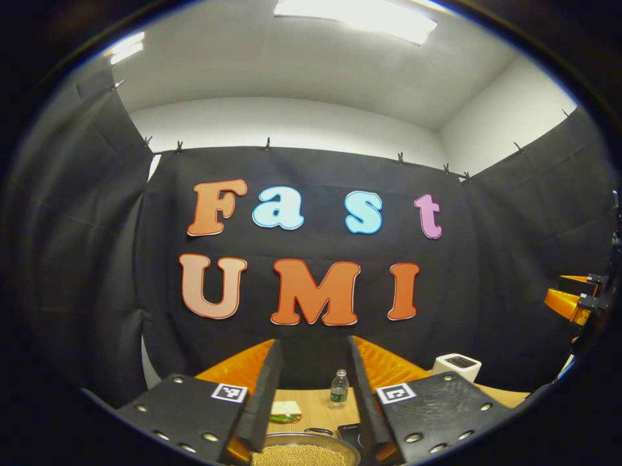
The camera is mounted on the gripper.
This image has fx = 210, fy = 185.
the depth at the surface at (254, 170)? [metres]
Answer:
I'd estimate 0.704 metres.
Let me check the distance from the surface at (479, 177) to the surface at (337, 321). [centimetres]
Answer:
Just about 107.2 centimetres.
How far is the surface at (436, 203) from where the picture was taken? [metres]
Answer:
Estimated at 0.770 metres.
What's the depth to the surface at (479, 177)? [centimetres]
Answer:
About 80.3 centimetres from the camera.
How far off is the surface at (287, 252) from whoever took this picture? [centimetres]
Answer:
The depth is 66.9 centimetres.
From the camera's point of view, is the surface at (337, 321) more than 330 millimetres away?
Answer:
Yes
